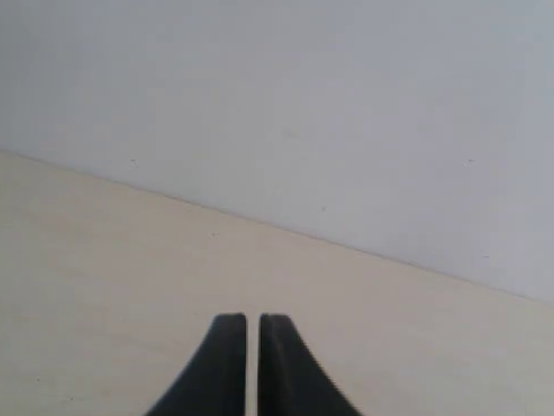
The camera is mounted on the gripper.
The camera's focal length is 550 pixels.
The spot at pixel (129, 64) sits 62.6 cm from the camera.
Taking depth into account, the spot at pixel (408, 11) and the spot at pixel (430, 27) are 3.2 cm apart.
From the viewpoint of this photo, the spot at pixel (218, 237) is 65.2 cm away.
The z-distance from the camera to the spot at pixel (10, 162) is 64.2 cm.
